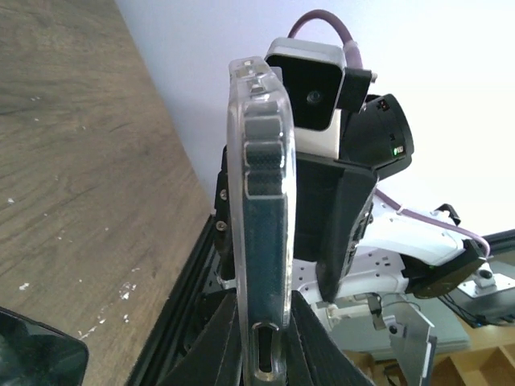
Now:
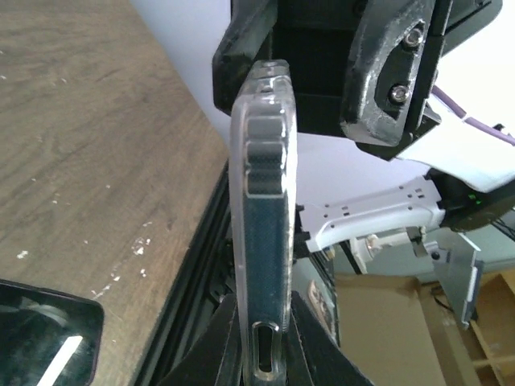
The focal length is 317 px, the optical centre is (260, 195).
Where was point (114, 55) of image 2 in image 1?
[127, 110]
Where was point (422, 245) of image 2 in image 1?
[381, 318]
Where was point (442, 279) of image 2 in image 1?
[398, 354]
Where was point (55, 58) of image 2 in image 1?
[80, 107]
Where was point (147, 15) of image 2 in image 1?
[157, 79]
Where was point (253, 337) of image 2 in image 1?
on the gripper
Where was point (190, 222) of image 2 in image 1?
[172, 272]
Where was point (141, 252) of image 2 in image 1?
[126, 296]
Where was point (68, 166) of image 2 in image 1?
[76, 206]
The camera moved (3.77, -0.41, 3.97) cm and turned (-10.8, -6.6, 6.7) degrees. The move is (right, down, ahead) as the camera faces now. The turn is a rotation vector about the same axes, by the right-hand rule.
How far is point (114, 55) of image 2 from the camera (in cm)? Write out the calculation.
Match in image 1: (127, 110)
Lens distortion: small
With the camera's turn undone = (127, 110) rotated by (10.8, 6.6, -6.7) degrees = (148, 62)
Shift in x = 148 − 114 = 34 px
Pixels from centre = 148 − 260 = -112 px
Depth = (focal length × move right − pixels from centre × move ahead) / shift = (317 × 3.77 − (-112) × 3.97) / 34 = (1195.09 − (-444.64)) / 34 = 1639.73 / 34 = 48.2 cm
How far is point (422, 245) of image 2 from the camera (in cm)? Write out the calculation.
Match in image 1: (381, 318)
Lens distortion: small
With the camera's turn undone = (381, 318) rotated by (10.8, 6.6, -6.7) degrees = (428, 241)
Shift in x = 428 − 422 = 6 px, too small to triangulate
Depth ≈ 89.3 cm
